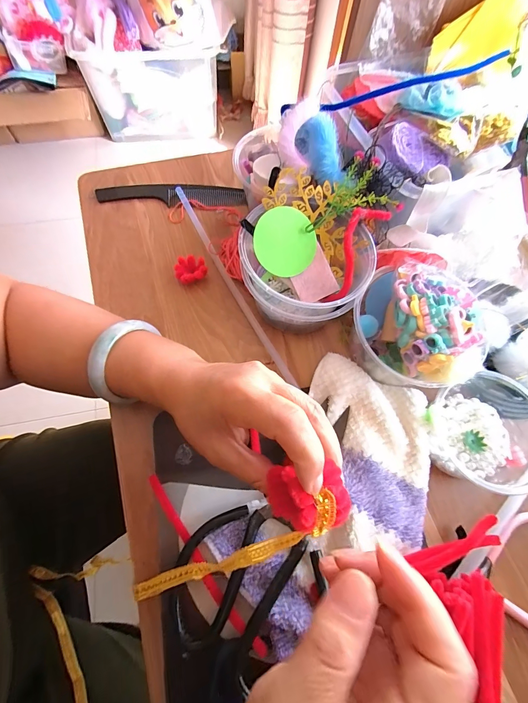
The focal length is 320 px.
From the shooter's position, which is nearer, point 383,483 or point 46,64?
point 383,483

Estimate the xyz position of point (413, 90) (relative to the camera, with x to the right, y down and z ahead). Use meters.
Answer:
(0.143, -0.251, 0.303)

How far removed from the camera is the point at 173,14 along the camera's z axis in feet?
3.341

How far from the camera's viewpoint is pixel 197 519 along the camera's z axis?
0.826 ft

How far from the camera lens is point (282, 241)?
276 mm

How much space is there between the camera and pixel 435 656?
0.117m

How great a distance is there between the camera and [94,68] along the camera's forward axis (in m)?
1.119

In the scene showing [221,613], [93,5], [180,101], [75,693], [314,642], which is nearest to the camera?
[314,642]

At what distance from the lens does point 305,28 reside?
99.9 cm

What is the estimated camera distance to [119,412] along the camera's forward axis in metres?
0.268

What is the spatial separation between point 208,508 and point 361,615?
0.156 meters

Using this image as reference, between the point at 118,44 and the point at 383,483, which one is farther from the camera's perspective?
the point at 118,44

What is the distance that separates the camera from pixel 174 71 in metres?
1.185

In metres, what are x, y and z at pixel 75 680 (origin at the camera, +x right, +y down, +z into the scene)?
(-0.220, 0.383, 0.368)

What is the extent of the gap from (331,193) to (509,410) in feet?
0.852

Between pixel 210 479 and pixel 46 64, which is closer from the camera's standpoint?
pixel 210 479

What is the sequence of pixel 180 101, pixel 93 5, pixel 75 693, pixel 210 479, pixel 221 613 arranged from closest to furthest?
pixel 221 613
pixel 210 479
pixel 75 693
pixel 93 5
pixel 180 101

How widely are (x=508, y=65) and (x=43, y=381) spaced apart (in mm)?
579

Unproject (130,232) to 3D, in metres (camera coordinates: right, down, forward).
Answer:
(-0.153, -0.136, 0.362)

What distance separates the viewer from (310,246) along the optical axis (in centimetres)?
28.3

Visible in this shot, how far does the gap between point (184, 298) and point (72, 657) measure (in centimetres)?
44.7

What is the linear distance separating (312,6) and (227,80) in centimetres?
59.4

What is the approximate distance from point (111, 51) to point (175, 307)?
1316 mm
